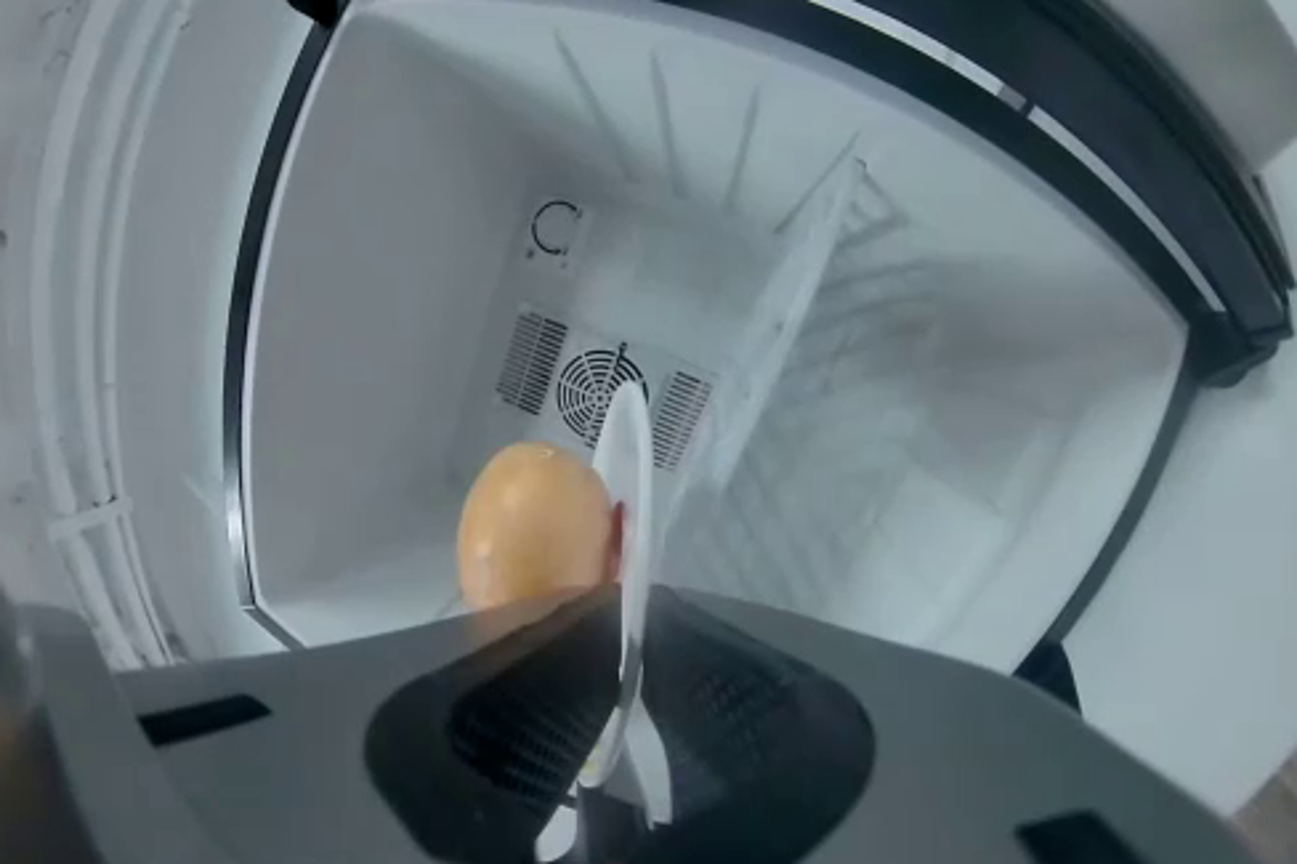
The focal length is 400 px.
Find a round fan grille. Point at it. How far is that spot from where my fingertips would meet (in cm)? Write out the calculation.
Where the fingertips would meet: at (607, 575), depth ≈ 10.7 cm
Round fan grille: at (594, 376), depth ≈ 34.5 cm
Forward = object depth − fingertip depth = 34.5 − 10.7 = 23.8 cm
Right of the fingertips ≈ -2.6 cm
Down from the fingertips ≈ -6.1 cm
Total distance = √(forward² + right² + down²) = √(23.8² + (-2.6)² + (-6.1)²) = 24.7 cm
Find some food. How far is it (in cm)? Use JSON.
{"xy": [540, 522], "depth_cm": 14.0}
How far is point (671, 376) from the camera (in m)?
0.34
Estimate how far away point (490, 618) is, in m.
0.09
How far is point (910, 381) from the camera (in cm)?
30.3
